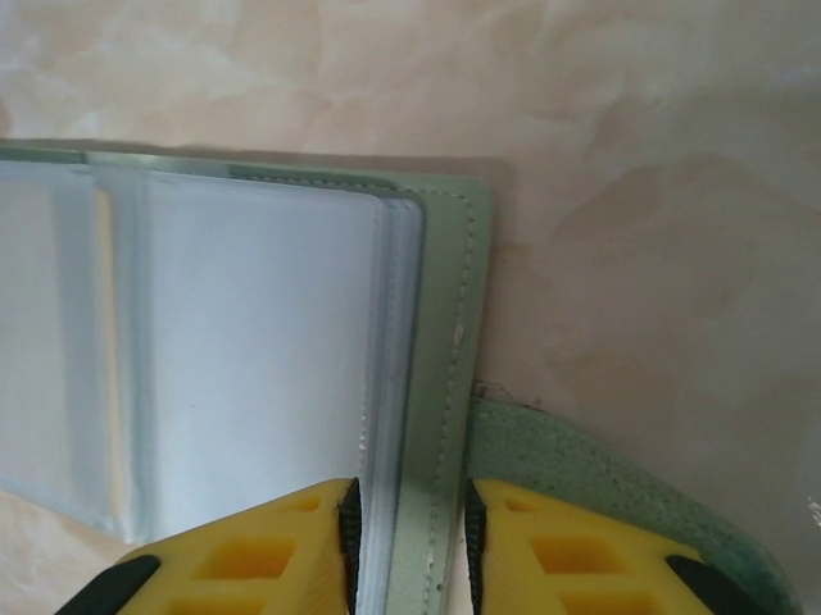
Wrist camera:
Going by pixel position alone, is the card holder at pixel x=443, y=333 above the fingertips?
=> yes
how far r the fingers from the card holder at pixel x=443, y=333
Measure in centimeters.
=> 3.2
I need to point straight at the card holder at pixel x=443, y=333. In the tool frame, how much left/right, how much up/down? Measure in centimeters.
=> right 0.6 / up 2.7
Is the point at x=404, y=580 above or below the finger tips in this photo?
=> below
